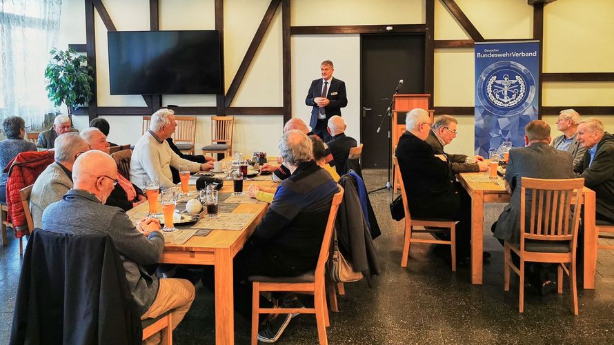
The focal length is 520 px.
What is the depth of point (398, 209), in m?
4.35
